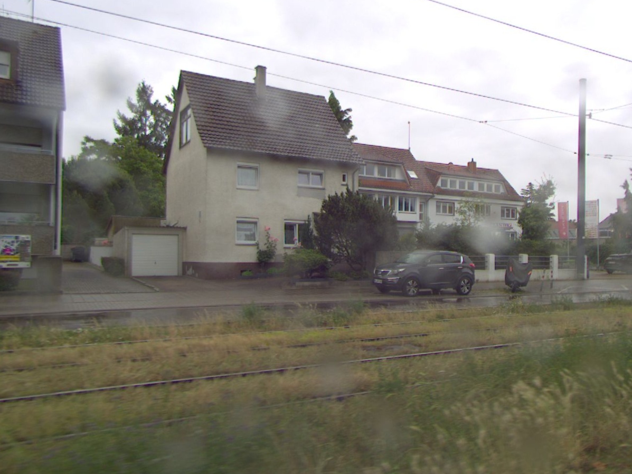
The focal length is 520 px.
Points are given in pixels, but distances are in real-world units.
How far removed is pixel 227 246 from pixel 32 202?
332 inches

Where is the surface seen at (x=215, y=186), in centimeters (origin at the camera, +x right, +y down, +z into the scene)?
(-481, -234, 2512)

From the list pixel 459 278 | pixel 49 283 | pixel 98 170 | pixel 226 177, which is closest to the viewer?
pixel 49 283

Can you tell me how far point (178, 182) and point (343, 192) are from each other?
1071cm

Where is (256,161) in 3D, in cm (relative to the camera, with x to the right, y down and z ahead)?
(-297, -364, 2616)

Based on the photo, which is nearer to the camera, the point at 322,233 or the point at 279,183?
the point at 322,233

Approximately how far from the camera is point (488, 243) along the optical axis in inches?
1084

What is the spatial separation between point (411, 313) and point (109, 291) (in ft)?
34.2

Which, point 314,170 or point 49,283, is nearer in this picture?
point 49,283

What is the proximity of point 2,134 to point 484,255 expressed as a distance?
2273cm

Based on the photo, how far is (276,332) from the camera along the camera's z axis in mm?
9221

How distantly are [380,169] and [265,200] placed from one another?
107 ft

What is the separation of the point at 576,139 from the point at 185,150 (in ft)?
72.6

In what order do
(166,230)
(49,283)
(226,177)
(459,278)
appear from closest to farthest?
(49,283)
(459,278)
(226,177)
(166,230)

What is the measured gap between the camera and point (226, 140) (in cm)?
2548

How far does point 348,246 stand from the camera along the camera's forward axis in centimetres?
2700

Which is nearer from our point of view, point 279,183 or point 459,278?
point 459,278

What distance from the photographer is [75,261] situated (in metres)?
42.7

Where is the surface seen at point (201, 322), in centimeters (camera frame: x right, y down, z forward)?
(-220, 160, 1016)

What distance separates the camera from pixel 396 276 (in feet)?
61.1

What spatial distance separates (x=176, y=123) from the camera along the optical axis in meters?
30.2

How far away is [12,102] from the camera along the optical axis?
21.2m

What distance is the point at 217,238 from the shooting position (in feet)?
82.5
